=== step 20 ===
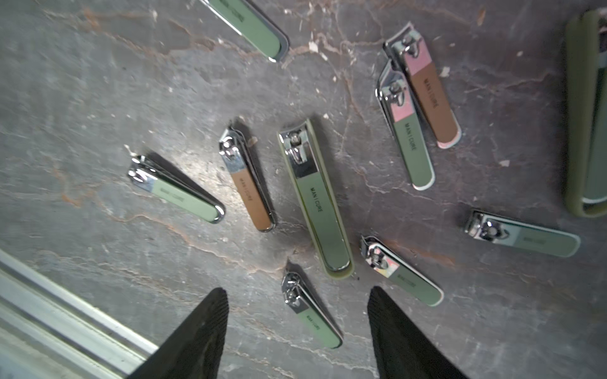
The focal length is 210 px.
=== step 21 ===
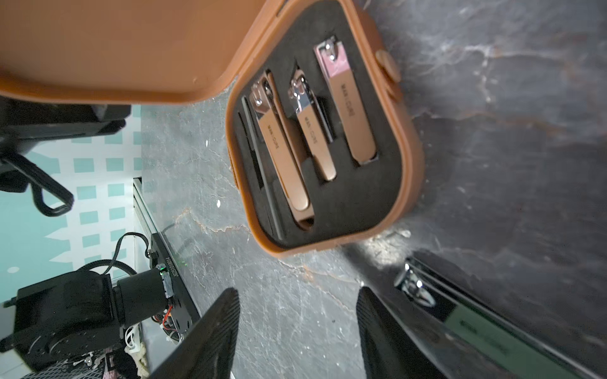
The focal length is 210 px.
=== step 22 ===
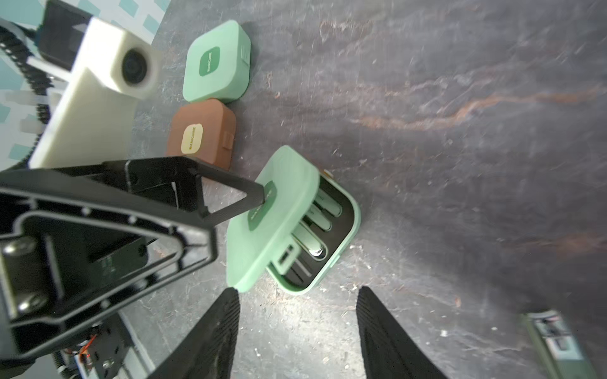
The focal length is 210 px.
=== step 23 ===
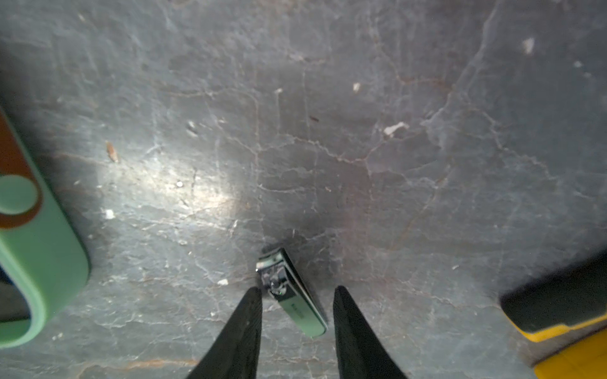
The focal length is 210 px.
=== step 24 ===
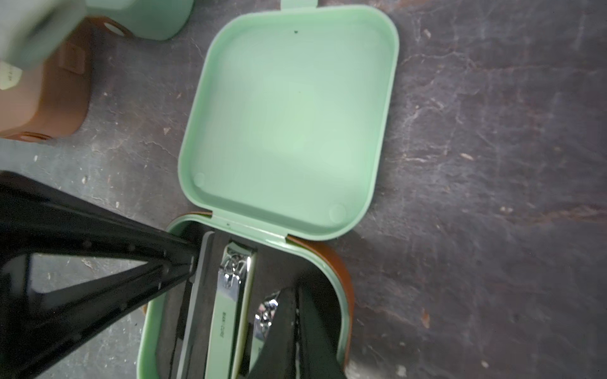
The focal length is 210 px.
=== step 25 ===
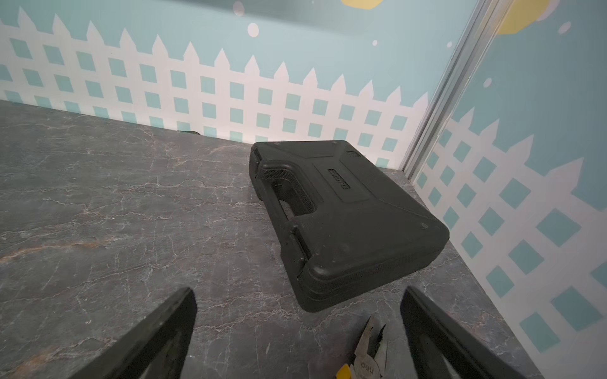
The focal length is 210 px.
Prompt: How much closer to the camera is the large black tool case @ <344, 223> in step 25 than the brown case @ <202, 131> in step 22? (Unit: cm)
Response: 6.1

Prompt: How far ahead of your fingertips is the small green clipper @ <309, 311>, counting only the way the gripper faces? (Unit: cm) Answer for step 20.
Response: 1.8

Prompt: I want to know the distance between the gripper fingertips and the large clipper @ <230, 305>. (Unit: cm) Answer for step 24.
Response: 3.8

